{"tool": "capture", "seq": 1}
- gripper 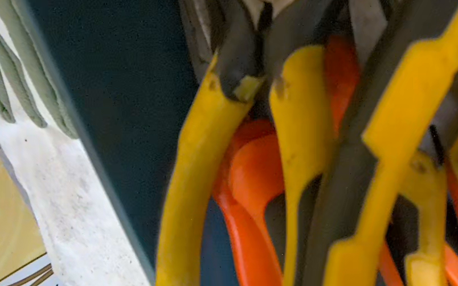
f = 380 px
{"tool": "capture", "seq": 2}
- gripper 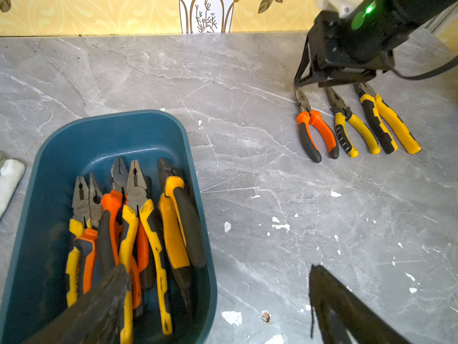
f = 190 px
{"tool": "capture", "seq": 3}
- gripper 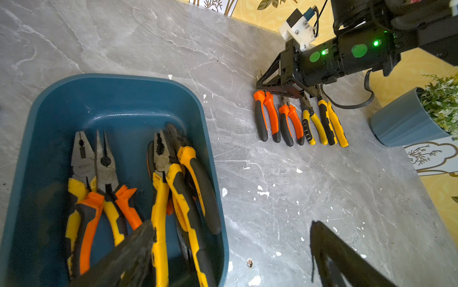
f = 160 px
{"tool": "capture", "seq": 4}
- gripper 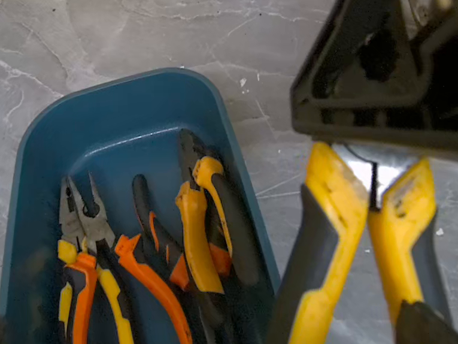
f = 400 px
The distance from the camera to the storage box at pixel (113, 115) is 345 millimeters.
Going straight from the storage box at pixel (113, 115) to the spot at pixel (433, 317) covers 299 millimeters.
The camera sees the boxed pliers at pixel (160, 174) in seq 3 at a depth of 192 millimeters.
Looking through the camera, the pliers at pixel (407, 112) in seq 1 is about 61 millimeters away.
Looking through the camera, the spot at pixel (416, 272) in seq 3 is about 340 millimeters away.
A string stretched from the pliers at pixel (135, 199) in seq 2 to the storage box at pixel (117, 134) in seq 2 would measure 94 millimeters.
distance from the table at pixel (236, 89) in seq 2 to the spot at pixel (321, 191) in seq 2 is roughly 226 millimeters
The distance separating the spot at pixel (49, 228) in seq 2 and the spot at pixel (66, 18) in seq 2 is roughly 448 millimeters.
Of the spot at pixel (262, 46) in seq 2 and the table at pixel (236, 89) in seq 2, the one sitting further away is the spot at pixel (262, 46) in seq 2.
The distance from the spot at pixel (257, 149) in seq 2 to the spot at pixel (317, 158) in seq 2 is 91 millimeters.
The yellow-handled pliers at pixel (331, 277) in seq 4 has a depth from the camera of 105 millimeters.
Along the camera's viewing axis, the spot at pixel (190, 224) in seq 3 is 162 millimeters out.
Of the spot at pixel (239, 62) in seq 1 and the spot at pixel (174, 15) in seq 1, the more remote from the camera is the spot at pixel (174, 15) in seq 1.
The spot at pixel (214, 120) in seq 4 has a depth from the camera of 329 millimeters.
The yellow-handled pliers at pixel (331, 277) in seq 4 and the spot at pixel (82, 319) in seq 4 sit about 207 millimeters from each other.
